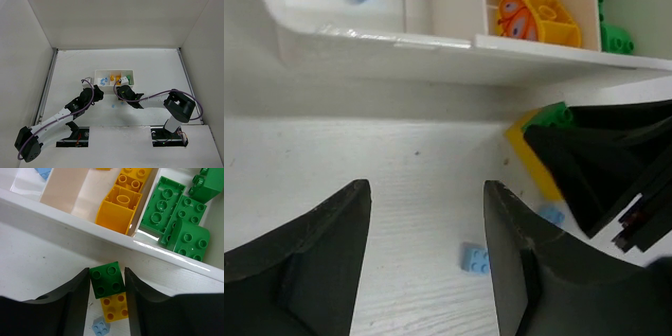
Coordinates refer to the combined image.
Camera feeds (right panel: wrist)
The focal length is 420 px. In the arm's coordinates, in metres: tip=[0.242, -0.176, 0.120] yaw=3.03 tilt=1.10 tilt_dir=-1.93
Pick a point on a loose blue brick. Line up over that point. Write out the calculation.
Loose blue brick: at (476, 257)
Where the gripper would land: (356, 198)
Error right in the picture ≈ 0.079 m
Error up in the picture ≈ -0.038 m
Picture right, in the arm's axes = (cos(yaw), sin(yaw)) = (cos(3.03), sin(3.03)) = (-0.994, 0.111)
Picture up, in the arm's axes = (-sin(yaw), cos(yaw)) = (-0.111, -0.994)
Move = error right · picture right + error up · picture up = 0.079 · (-0.994, 0.111) + (-0.038) · (-0.111, -0.994) = (-0.074, 0.047) m
Goal = tip + move = (0.242, -0.176) + (-0.074, 0.047) = (0.168, -0.129) m
Distance to move = √((-0.074)² + 0.047²) = 0.088 m
Lined up before the move (within 0.02 m)? 0.088 ≥ 0.02, so no
